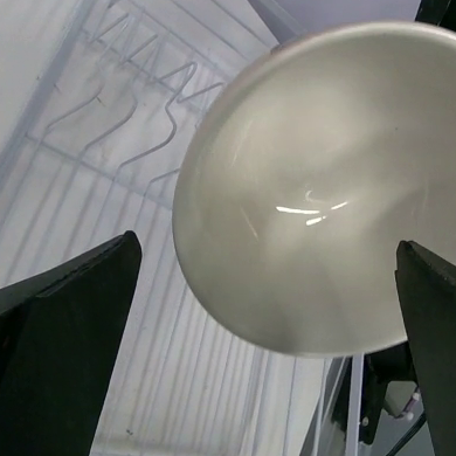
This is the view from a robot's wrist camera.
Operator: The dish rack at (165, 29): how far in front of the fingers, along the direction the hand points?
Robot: 34.5 cm
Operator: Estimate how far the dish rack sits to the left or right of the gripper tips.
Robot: left: 12.1 cm
